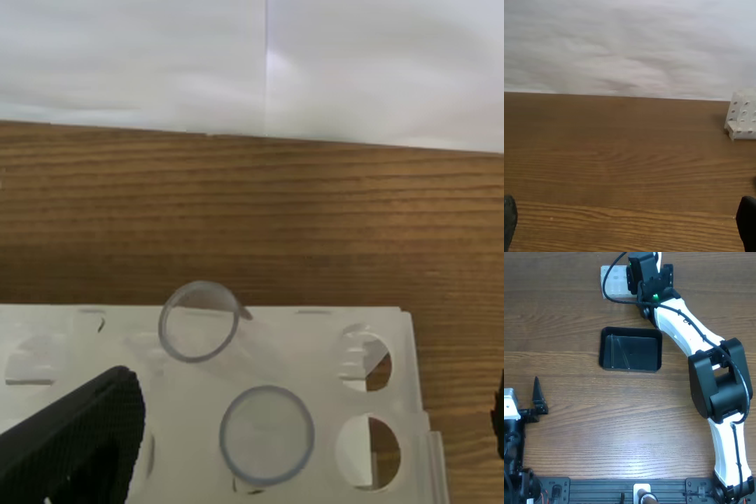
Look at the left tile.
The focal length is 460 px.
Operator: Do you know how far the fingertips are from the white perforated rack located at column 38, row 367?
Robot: Estimated at 79 millimetres.
